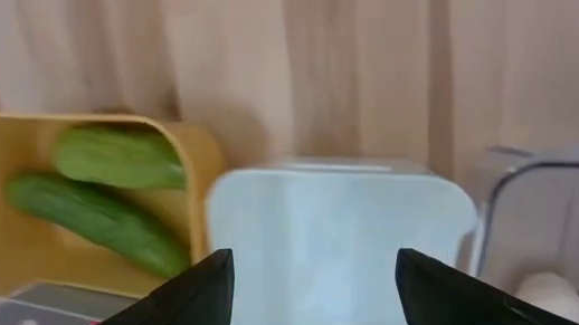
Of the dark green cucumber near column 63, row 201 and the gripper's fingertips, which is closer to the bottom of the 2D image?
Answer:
the gripper's fingertips
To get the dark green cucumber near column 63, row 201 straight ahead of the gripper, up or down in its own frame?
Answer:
down
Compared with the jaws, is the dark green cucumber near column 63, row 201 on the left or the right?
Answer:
left
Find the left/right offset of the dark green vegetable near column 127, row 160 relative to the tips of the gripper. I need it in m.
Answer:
left: 0.118
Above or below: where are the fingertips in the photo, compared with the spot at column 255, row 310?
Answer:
above
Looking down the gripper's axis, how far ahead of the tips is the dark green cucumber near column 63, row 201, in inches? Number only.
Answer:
6.7
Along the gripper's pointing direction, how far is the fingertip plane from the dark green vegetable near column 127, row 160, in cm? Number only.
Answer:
15.1
